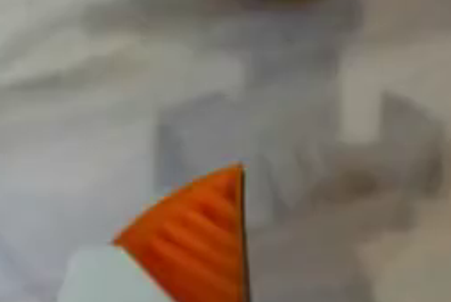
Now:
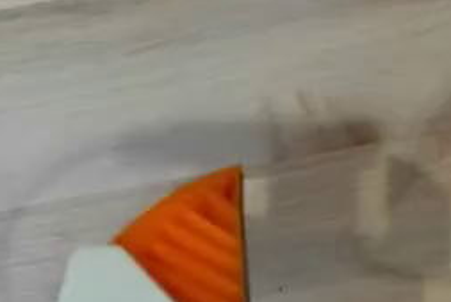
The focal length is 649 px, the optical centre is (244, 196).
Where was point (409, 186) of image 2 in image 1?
[414, 231]
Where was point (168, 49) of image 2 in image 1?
[156, 113]
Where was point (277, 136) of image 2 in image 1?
[275, 194]
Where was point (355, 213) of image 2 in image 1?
[361, 265]
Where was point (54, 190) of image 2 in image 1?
[55, 271]
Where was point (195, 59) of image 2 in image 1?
[185, 122]
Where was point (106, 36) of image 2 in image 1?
[88, 105]
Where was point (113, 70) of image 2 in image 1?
[100, 141]
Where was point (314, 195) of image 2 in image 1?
[319, 251]
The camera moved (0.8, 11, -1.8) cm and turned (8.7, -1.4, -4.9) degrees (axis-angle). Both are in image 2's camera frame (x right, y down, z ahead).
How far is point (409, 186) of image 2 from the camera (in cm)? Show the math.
In image 1: (414, 231)
Lens distortion: small
With the camera's turn undone = (414, 231) rotated by (-8.7, 1.4, 4.9) degrees = (427, 348)
Shift in y = 348 − 186 = 162 px
Pixels from centre = 348 − 196 = 152 px
Depth = (focal length × move down − pixels from centre × move ahead) ÷ shift = (649 × 11 − 152 × (-1.8)) ÷ 162 = (7139 − (-273.6)) ÷ 162 = 7412.6 ÷ 162 = 45.8 cm
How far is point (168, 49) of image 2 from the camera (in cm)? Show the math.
In image 1: (156, 113)
Lens distortion: small
With the camera's turn undone = (156, 113) rotated by (-8.7, 1.4, 4.9) degrees = (176, 206)
Shift in y = 206 − 49 = 157 px
Pixels from centre = 206 − 196 = 10 px
Depth = (focal length × move down − pixels from centre × move ahead) ÷ shift = (649 × 11 − 10 × (-1.8)) ÷ 157 = (7139 − (-18)) ÷ 157 = 7157 ÷ 157 = 45.6 cm
